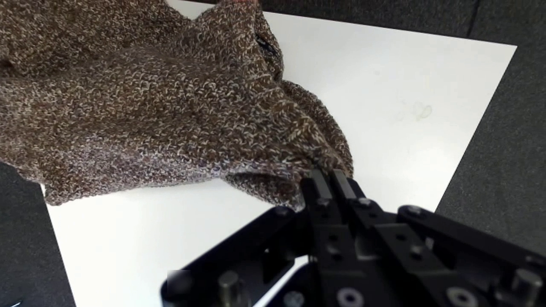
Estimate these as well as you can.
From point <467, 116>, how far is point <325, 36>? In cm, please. Roughly 28.8cm.
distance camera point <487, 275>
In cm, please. Roughly 9.6cm.
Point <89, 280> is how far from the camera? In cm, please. Roughly 62.6cm.
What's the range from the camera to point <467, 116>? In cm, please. Roughly 49.7cm.
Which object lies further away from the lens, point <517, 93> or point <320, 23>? Point <517, 93>.
